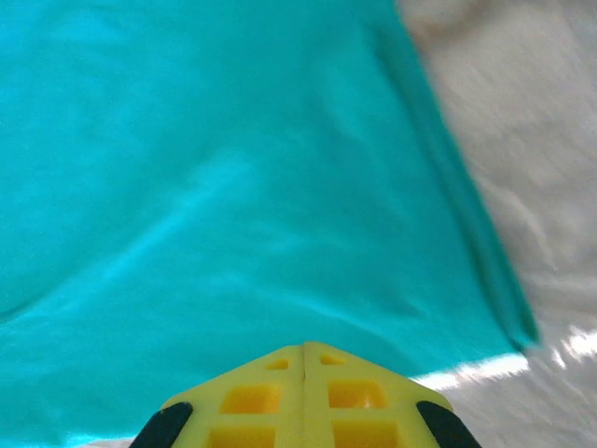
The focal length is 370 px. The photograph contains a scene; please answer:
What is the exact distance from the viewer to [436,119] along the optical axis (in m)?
0.132

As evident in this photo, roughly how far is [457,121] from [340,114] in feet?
0.144

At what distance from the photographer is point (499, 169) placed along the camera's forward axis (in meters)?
0.127

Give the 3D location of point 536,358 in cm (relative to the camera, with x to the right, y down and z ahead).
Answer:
(8.6, 4.9, 13.1)

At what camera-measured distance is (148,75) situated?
0.180 m

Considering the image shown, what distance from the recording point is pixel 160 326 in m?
0.201

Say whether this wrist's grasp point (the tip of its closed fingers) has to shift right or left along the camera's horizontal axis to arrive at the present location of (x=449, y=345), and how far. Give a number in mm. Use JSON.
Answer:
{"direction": "right", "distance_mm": 57}

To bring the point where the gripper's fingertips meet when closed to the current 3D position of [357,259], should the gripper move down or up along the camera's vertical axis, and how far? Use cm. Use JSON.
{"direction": "up", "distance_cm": 2.1}

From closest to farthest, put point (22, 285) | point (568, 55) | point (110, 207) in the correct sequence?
1. point (568, 55)
2. point (110, 207)
3. point (22, 285)

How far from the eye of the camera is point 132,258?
20.2cm

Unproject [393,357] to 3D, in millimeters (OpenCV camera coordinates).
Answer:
(39, 55, 151)

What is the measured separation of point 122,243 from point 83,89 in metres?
0.088

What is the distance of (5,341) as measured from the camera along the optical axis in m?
0.261

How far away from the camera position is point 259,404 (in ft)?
0.239

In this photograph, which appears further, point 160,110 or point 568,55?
point 160,110

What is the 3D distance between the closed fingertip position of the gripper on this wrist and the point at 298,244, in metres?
0.073

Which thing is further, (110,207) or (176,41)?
(110,207)

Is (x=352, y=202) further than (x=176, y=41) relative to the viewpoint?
No

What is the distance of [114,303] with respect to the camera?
0.213 metres

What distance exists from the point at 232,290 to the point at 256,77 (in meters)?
0.099

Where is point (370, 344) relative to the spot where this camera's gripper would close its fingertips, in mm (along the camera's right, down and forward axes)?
(29, 15, 60)

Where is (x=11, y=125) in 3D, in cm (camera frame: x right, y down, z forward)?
(-18.2, -6.2, 22.7)

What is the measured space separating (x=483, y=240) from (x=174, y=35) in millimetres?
163

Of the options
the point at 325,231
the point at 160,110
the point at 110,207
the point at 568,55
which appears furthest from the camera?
the point at 110,207

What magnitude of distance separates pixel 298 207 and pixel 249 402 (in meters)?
0.096

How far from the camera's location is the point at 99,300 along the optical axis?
0.217 meters

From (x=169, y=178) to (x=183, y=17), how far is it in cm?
7.6
